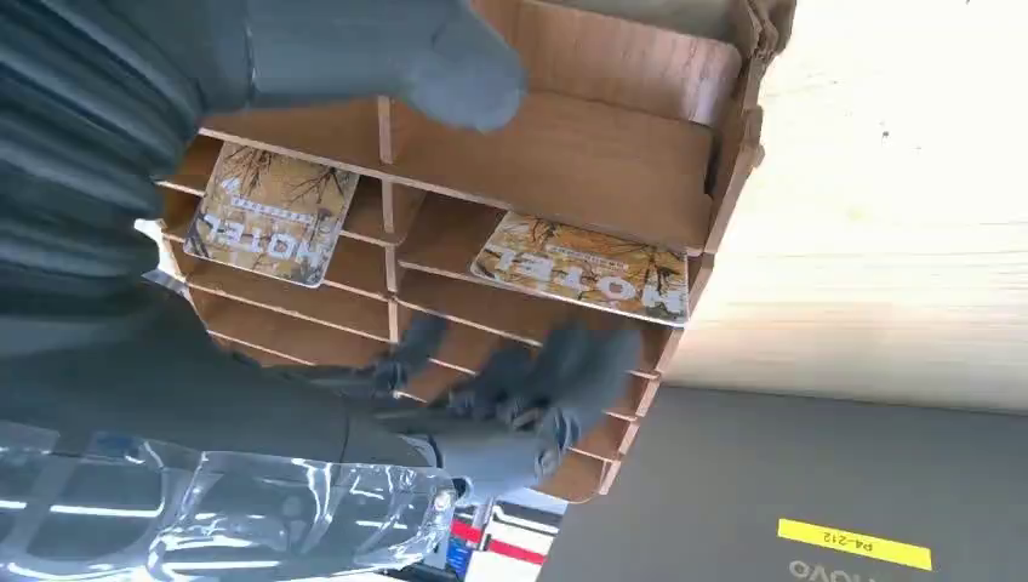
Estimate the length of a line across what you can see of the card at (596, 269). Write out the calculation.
Actual span ~ 5.5 cm
Opposite edges: (485, 242), (687, 291)
Span in the image = sqrt((687 - 485)**2 + (291 - 242)**2) = 208 px
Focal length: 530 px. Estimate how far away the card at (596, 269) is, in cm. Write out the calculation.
Distance from the camera = focal length * actual span / span in the image = 530 * 5.5 / 208 = 14.0 cm
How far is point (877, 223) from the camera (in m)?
0.232
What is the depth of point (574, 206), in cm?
15.9
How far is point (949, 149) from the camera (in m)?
0.194
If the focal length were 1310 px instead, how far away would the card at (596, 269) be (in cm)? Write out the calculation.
Distance from the camera = focal length * actual span / span in the image = 1310 * 5.5 / 208 = 34.6 cm
